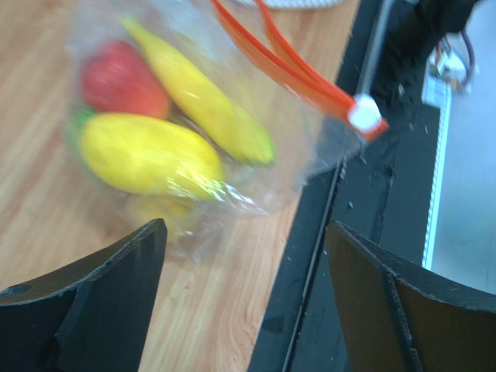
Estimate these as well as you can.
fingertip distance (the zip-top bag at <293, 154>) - 26 cm
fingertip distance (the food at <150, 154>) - 13 cm
